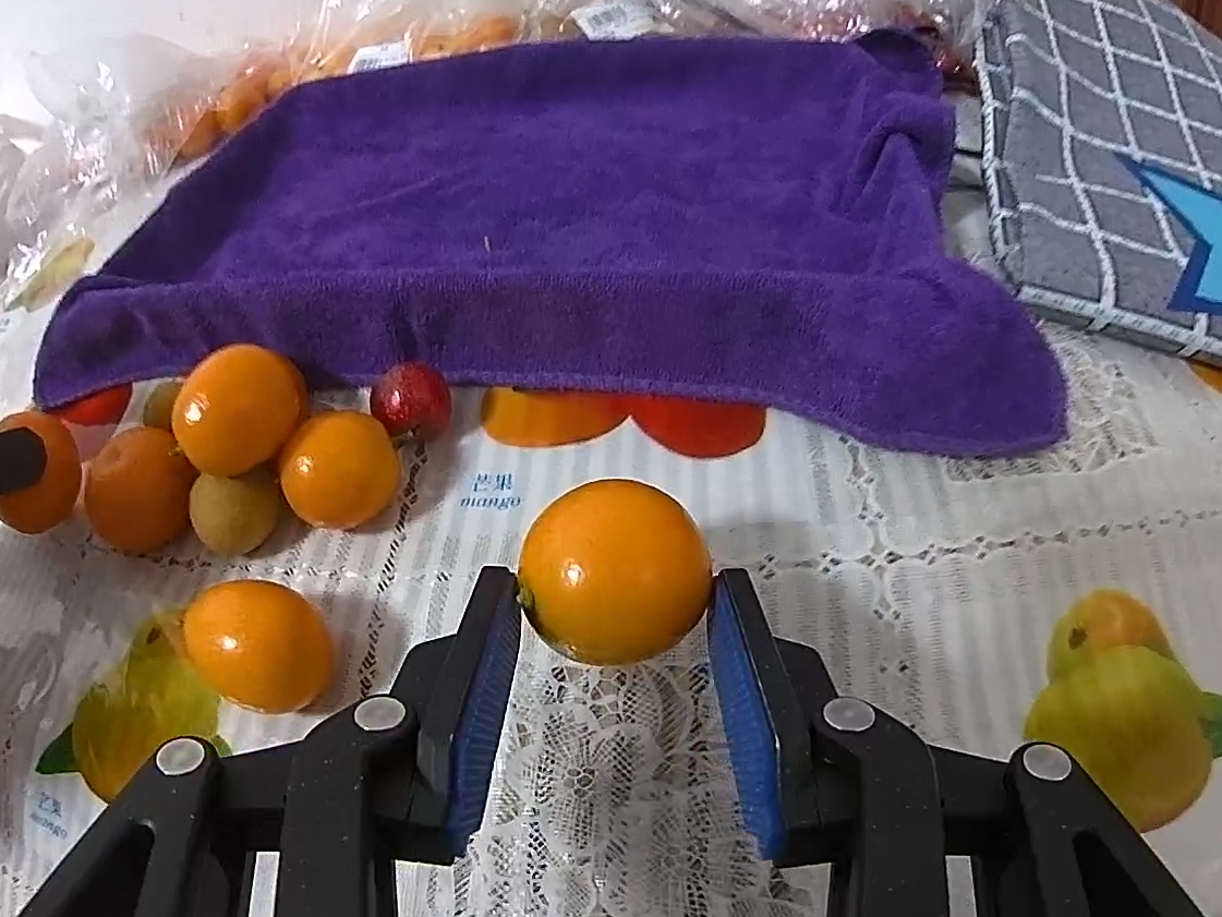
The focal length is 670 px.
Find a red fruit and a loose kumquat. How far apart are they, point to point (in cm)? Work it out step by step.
Red fruit: pixel (411, 397), depth: about 17.9 cm
Loose kumquat: pixel (258, 646), depth: about 12.7 cm
Offset across the image: about 6.0 cm
Depth offset = 17.9 - 12.7 = 5.2 cm
Straight-line distance = sqrt(offset across the image^2 + depth offset^2) = sqrt(6.0^2 + 5.2^2) = 7.9 cm
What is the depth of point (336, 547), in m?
0.171
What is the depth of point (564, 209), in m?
0.257
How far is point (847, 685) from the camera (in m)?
0.130
